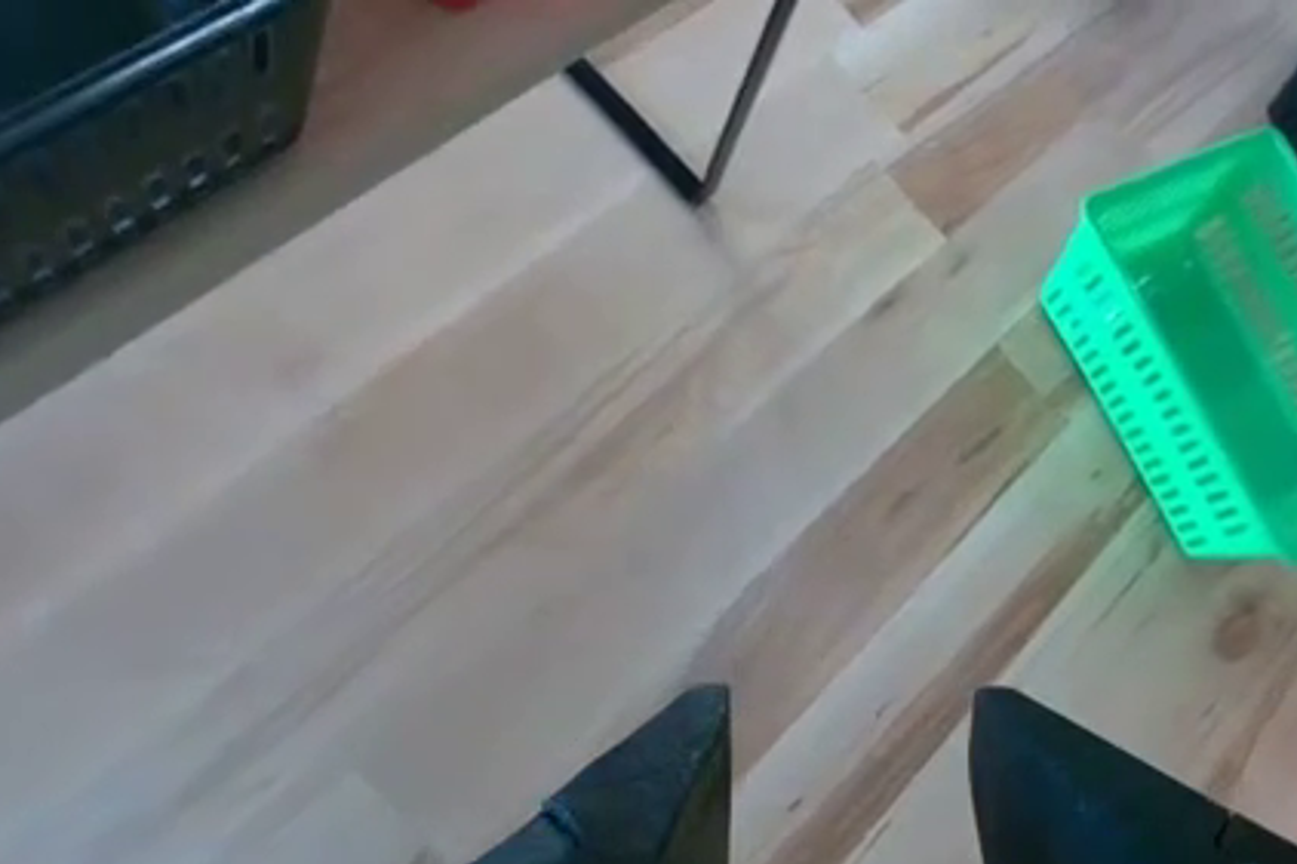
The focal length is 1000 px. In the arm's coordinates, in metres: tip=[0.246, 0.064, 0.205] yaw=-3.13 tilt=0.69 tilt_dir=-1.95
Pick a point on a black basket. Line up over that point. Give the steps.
Black basket: pixel (4, 170)
Where the gripper would land: (605, 808)
Offset right in the image ≈ -0.105 m
Offset up in the image ≈ 0.070 m
Image right, in the arm's axes = (cos(yaw), sin(yaw)) = (cos(-3.13), sin(-3.13)) = (-1.000, -0.012)
Image up, in the arm's axes = (-sin(yaw), cos(yaw)) = (0.012, -1.000)
Move = offset right × image right + offset up × image up = -0.105 × (-1.000, -0.012) + 0.070 × (0.012, -1.000) = (0.106, -0.069) m
New position = tip + move = (0.246, 0.064) + (0.106, -0.069) = (0.352, -0.005) m
Distance to move = √(0.106² + (-0.069)²) = 0.126 m
Lined up to begin with (within 0.02 m)? 0.126 ≥ 0.02, so no
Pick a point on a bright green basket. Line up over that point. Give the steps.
Bright green basket: pixel (1280, 416)
Where the gripper would land: (605, 808)
Offset right in the image ≈ 0.292 m
Offset up in the image ≈ 0.173 m
Image right, in the arm's axes = (cos(yaw), sin(yaw)) = (cos(-3.13), sin(-3.13)) = (-1.000, -0.012)
Image up, in the arm's axes = (-sin(yaw), cos(yaw)) = (0.012, -1.000)
Move = offset right × image right + offset up × image up = 0.292 × (-1.000, -0.012) + 0.173 × (0.012, -1.000) = (-0.290, -0.177) m
New position = tip + move = (0.246, 0.064) + (-0.290, -0.177) = (-0.044, -0.113) m
Distance to move = √((-0.290)² + (-0.177)²) = 0.340 m
Lined up to begin with (within 0.02 m)? 0.340 ≥ 0.02, so no
